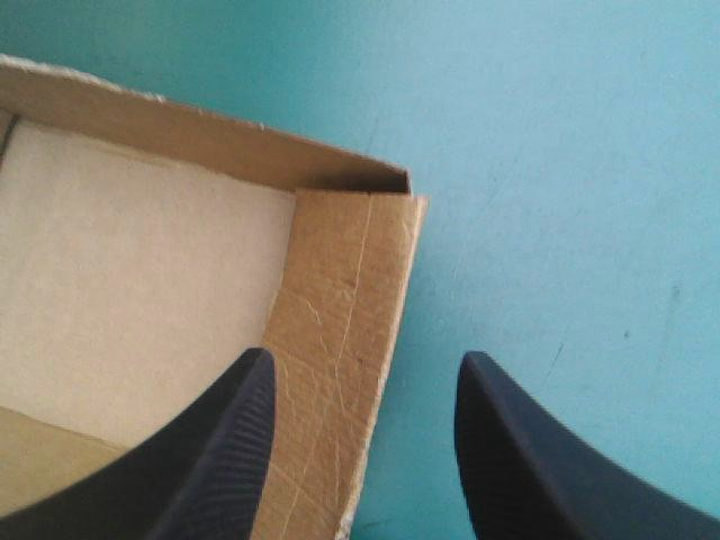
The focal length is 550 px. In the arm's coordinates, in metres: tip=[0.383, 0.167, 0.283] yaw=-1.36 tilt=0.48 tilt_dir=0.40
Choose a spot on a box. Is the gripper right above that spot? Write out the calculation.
Box: at (176, 236)
Going straight down, the gripper lands at: (392, 336)
Offset right in the picture: about -0.129 m
Offset up in the picture: about 0.055 m
Picture right, in the arm's axes = (cos(yaw), sin(yaw)) = (cos(-1.36), sin(-1.36)) = (0.209, -0.978)
Picture up, in the arm's axes = (-sin(yaw), cos(yaw)) = (0.978, 0.209)
Move = offset right * picture right + offset up * picture up = -0.129 * (0.209, -0.978) + 0.055 * (0.978, 0.209) = (0.027, 0.138) m
New position = tip + move = (0.383, 0.167) + (0.027, 0.138) = (0.410, 0.305) m
Length of the move = sqrt(0.027^2 + 0.138^2) = 0.141 m
Lined up (within 0.02 m)? 0.141 >= 0.02, so no
